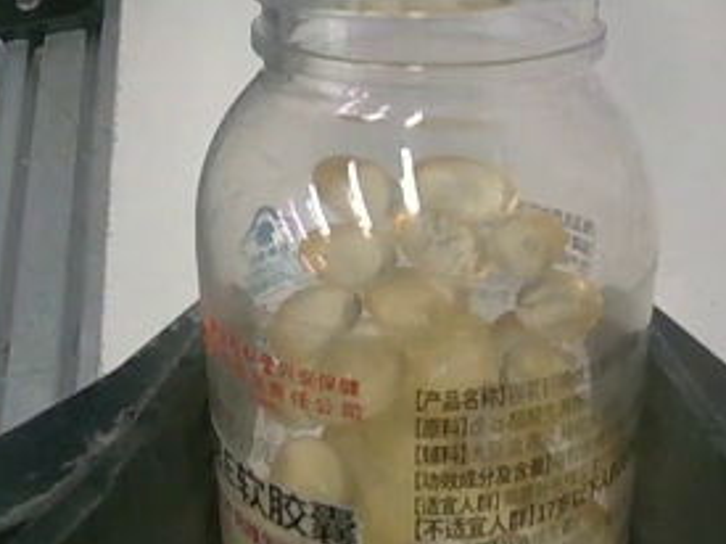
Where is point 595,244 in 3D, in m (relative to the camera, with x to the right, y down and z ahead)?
(0.023, -0.003, 0.099)

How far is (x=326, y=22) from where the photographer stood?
90 millimetres

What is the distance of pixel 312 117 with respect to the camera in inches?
3.76

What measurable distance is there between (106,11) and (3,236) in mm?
130

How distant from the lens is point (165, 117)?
47.7 centimetres

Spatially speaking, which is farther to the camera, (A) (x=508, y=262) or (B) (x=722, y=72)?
(B) (x=722, y=72)

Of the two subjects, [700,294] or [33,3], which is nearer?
[700,294]

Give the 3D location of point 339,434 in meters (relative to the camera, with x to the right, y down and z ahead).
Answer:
(-0.002, 0.015, 0.099)

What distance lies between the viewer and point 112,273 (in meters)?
0.441

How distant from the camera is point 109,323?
42.9cm

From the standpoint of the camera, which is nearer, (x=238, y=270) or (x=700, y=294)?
(x=238, y=270)

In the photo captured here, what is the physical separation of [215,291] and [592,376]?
1.54 inches

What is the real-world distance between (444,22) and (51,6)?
1.550ft

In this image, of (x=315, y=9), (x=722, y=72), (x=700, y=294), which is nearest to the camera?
(x=315, y=9)

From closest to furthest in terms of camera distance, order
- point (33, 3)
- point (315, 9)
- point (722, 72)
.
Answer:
point (315, 9)
point (722, 72)
point (33, 3)

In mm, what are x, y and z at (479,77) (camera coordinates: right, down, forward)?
(10, -17, 91)

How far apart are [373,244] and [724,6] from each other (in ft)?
1.360

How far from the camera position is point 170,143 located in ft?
1.537

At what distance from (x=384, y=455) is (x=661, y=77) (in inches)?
15.02

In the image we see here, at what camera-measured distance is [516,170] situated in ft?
0.308

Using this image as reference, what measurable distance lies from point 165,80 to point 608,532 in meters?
0.411

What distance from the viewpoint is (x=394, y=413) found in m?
0.097

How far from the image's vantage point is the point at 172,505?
10.6 centimetres
